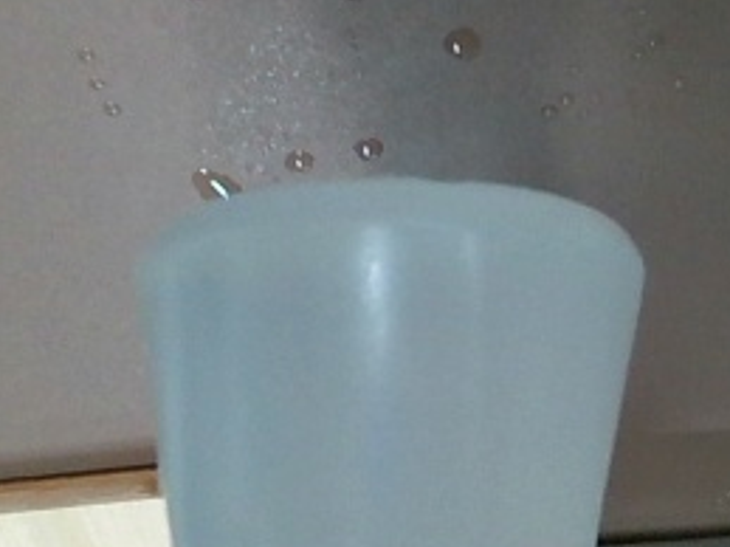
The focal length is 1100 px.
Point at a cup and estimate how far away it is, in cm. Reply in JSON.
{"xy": [396, 356], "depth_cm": 12.4}
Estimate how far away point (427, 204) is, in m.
0.128
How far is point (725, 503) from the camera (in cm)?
50.1
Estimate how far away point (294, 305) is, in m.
0.125
